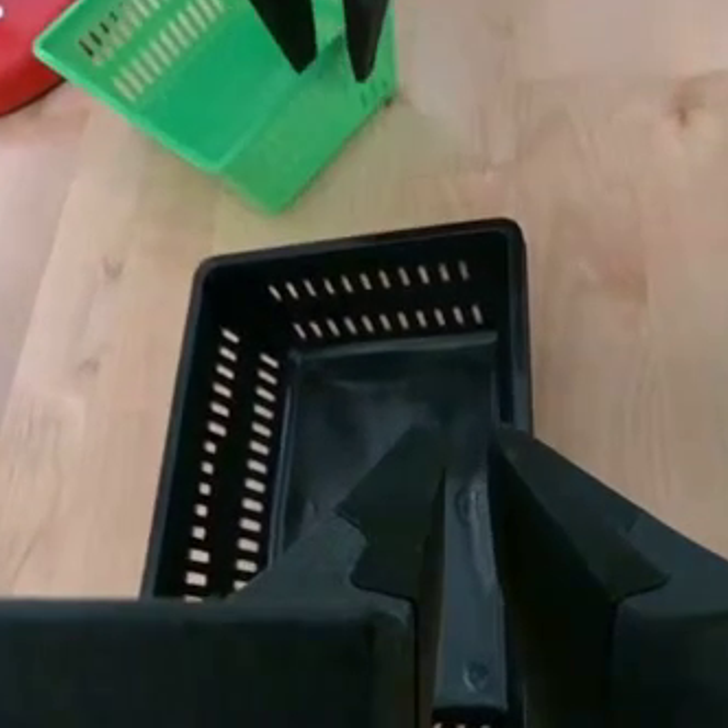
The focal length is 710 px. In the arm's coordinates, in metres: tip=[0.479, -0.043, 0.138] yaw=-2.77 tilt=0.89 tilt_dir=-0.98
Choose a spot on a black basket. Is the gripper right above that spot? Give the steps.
Black basket: at (358, 332)
Going straight down, the gripper lands at: (546, 606)
Gap right in the image ~ -0.059 m
Gap up in the image ~ 0.098 m
Image right, in the arm's axes = (cos(yaw), sin(yaw)) = (cos(-2.77), sin(-2.77)) = (-0.932, -0.363)
Image up, in the arm's axes = (-sin(yaw), cos(yaw)) = (0.363, -0.932)
Move = gap right * image right + gap up * image up = -0.059 * (-0.932, -0.363) + 0.098 * (0.363, -0.932) = (0.091, -0.070) m
Goal = tip + move = (0.479, -0.043) + (0.091, -0.070) = (0.570, -0.113) m
Length of the move = sqrt(0.091**2 + (-0.070)**2) = 0.115 m
Lined up (within 0.02 m)? 0.115 >= 0.02, so no
